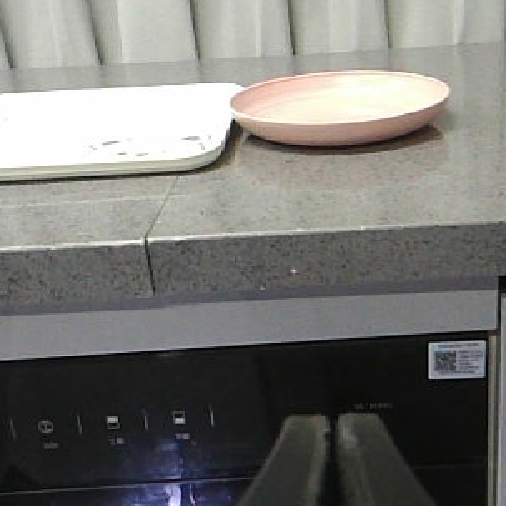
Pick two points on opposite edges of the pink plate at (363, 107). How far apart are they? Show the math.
True span ≈ 19.0 cm
Edges: (233, 113), (443, 104)
Span in the image = √((443 − 233)² + (113 − 104)²) = 210 px
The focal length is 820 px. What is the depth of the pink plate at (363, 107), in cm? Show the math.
Depth = focal length × true span ÷ span in the image = 820 × 19.0 ÷ 210 = 74.2 cm
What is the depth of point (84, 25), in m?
1.087
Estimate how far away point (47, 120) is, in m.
0.803
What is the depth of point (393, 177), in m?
0.604
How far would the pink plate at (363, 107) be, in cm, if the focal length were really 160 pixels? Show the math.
Depth = focal length × true span ÷ span in the image = 160 × 19.0 ÷ 210 = 14.5 cm
